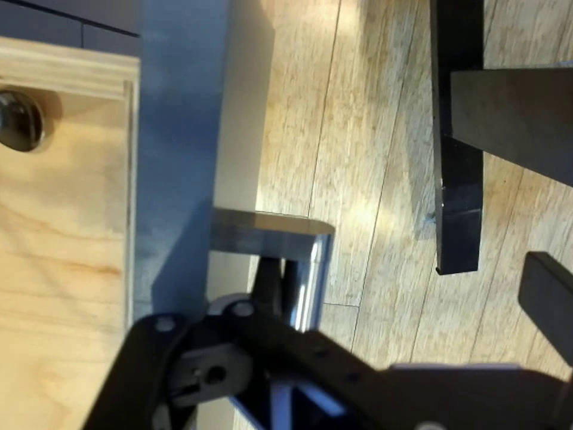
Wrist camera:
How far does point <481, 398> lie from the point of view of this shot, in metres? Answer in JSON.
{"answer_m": 0.084}
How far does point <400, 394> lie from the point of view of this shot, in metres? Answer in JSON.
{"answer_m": 0.075}
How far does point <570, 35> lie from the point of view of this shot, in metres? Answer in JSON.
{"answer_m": 0.776}
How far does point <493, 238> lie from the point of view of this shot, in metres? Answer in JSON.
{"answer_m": 0.882}
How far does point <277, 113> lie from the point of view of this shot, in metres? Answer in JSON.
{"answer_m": 0.815}
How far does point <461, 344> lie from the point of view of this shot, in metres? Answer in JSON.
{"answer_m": 0.953}
